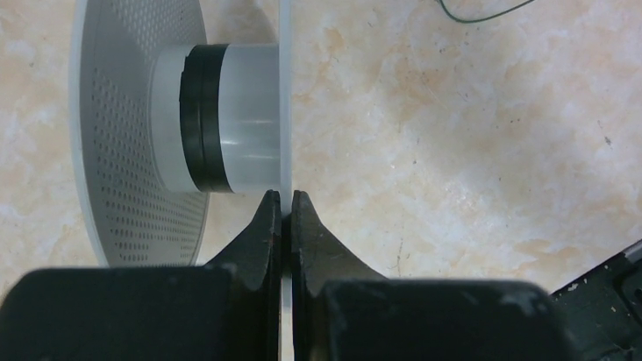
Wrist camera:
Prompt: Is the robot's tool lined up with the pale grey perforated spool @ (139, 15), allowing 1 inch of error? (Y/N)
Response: N.

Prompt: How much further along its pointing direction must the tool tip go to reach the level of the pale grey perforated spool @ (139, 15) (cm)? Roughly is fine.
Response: 6 centimeters.

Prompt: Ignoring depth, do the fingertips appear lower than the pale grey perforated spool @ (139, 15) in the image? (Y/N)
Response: Y.

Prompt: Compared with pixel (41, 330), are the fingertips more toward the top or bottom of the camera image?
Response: Top.

